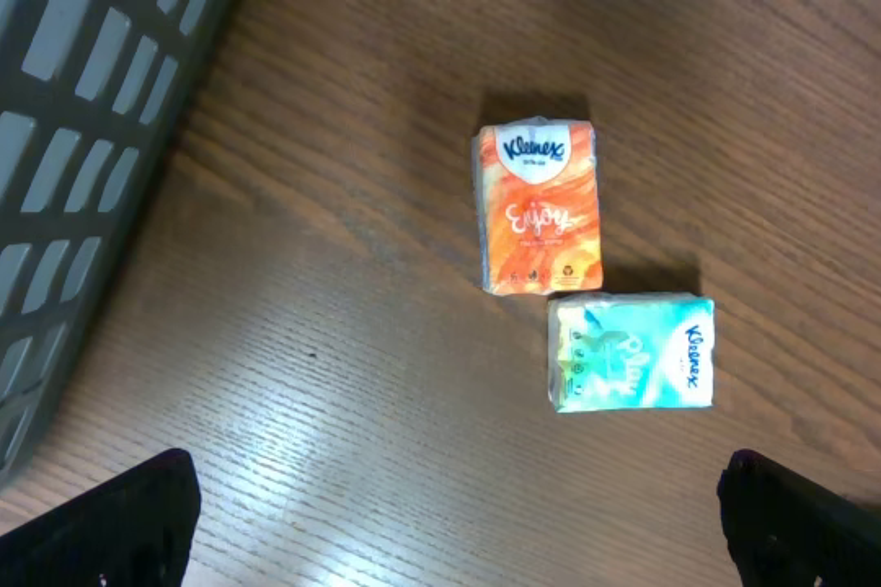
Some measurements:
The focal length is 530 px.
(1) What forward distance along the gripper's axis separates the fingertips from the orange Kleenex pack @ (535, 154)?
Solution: 16.2 centimetres
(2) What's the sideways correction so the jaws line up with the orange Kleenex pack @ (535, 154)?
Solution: Right 3.6 centimetres
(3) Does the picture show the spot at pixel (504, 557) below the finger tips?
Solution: Yes
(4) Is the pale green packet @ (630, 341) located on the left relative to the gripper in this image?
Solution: No
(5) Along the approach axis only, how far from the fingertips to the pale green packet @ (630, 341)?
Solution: 13.3 centimetres
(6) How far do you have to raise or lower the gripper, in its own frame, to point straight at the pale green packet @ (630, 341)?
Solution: Down 5.1 centimetres
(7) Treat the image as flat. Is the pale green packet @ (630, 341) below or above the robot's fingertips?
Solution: Above
